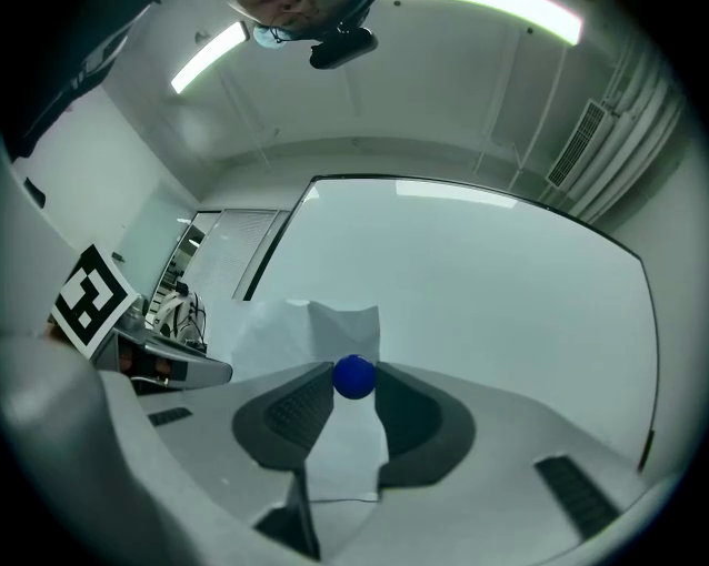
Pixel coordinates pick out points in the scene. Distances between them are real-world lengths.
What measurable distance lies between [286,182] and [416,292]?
2.346m

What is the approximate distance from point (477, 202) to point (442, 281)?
221 mm

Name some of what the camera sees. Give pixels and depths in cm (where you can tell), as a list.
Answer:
- magnet (355, 376): 10.2 cm
- paper (331, 332)

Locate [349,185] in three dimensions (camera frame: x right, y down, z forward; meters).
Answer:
(-0.013, -0.247, 0.390)

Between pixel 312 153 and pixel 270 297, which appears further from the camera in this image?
pixel 312 153

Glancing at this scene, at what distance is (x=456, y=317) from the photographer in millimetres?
222

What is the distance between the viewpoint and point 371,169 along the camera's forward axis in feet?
5.817

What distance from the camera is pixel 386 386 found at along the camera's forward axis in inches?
3.54

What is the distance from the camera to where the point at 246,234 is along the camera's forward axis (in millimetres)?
1664

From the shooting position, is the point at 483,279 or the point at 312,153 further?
the point at 312,153

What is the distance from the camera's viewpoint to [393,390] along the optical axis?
82mm

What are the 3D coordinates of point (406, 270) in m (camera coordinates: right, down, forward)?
(0.085, -0.021, 0.269)

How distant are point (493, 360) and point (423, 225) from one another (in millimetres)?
255

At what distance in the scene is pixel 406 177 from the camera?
0.364 m

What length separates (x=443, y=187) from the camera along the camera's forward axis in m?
0.332

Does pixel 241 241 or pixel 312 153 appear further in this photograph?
pixel 312 153

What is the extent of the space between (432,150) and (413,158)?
0.902 feet

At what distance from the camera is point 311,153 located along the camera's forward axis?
2015 mm
